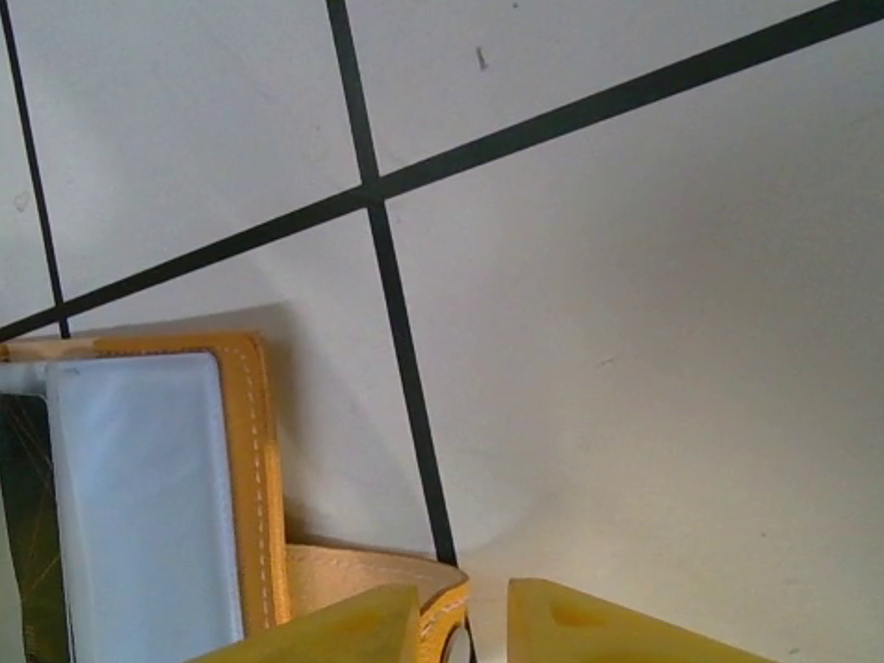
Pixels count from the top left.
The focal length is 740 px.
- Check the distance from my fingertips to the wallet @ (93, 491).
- ~10.2 cm
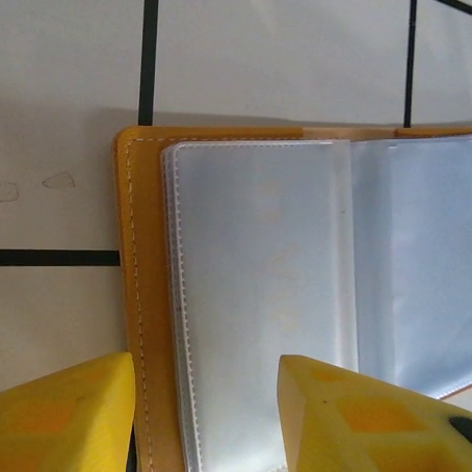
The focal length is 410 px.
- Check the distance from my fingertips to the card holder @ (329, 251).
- ~5.6 cm
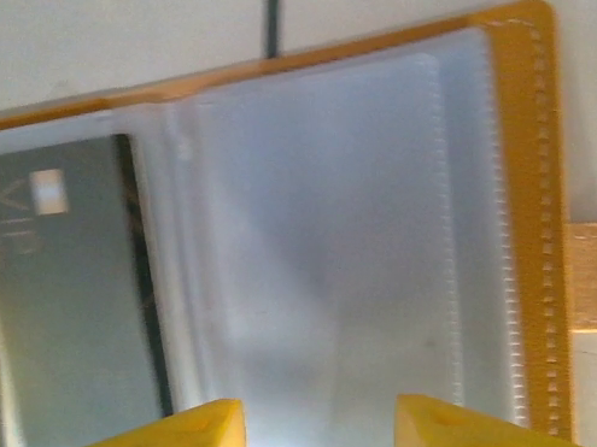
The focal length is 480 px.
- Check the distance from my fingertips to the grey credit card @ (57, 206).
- ~8.6 cm
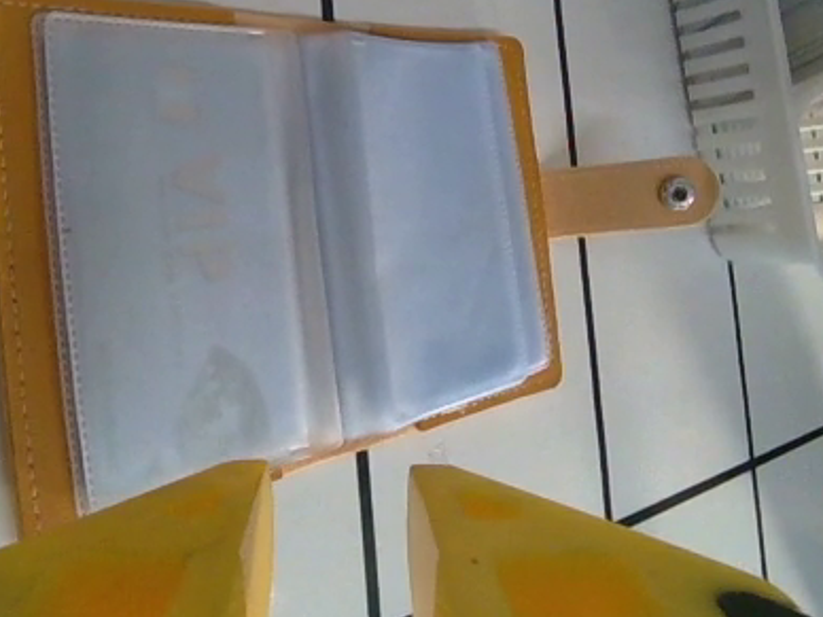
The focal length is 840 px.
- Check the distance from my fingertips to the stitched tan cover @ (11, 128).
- ~9.5 cm
